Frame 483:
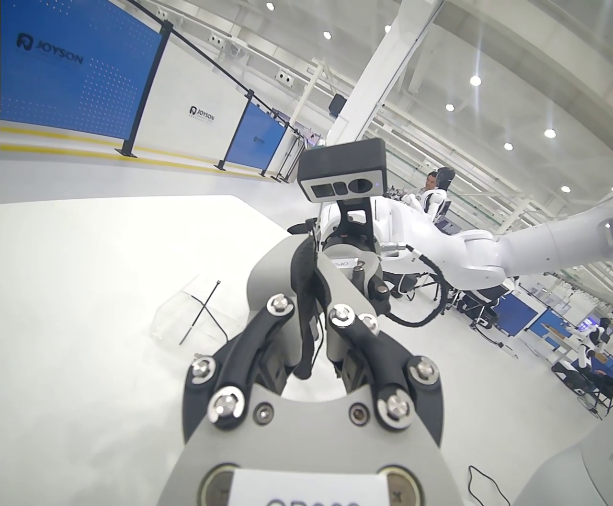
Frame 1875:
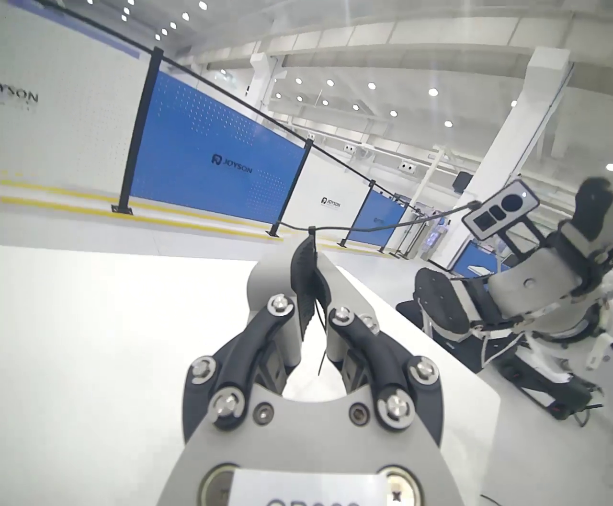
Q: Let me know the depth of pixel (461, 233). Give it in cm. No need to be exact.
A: 385
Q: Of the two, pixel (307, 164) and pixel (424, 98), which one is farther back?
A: pixel (424, 98)
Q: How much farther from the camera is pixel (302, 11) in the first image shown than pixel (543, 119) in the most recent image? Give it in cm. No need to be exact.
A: 89
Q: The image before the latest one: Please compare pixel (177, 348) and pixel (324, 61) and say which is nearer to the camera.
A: pixel (177, 348)
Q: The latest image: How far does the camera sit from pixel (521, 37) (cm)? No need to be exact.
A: 279
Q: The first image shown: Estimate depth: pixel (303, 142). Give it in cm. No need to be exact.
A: 438
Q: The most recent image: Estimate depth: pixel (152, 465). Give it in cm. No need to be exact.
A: 18
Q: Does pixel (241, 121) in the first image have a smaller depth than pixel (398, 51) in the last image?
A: yes
